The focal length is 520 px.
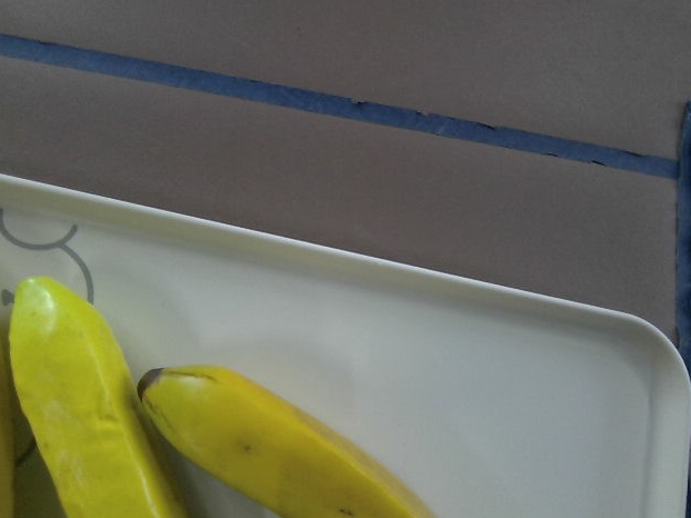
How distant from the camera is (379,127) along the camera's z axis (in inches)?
9.25

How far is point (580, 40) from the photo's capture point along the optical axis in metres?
0.26

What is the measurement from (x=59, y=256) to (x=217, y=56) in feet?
0.36

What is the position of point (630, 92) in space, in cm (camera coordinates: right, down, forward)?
(14.1, -8.2, 25.6)

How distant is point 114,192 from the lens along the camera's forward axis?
21.4 cm

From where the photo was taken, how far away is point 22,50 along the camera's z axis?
219 millimetres

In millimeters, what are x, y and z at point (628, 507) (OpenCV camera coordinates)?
(119, 104, 216)

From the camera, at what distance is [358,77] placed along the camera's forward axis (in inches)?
9.36

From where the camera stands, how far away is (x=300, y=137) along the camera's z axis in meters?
0.23

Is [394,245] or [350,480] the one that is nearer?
[350,480]

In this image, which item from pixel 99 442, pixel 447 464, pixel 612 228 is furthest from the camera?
pixel 612 228

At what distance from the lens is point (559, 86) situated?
251 mm

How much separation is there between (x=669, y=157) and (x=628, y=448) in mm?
140

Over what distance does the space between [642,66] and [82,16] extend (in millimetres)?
267

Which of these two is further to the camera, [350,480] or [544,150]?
[544,150]

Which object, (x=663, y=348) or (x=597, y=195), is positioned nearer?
(x=663, y=348)

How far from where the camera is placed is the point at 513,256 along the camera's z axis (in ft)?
0.76

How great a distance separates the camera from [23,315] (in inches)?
6.85

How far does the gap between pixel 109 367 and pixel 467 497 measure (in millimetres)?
147

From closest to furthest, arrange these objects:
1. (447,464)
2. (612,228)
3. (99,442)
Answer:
(99,442) → (447,464) → (612,228)

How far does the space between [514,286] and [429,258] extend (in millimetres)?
41

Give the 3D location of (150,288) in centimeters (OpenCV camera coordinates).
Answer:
(-7.8, 1.2, 20.8)

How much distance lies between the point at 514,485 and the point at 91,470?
0.526 ft
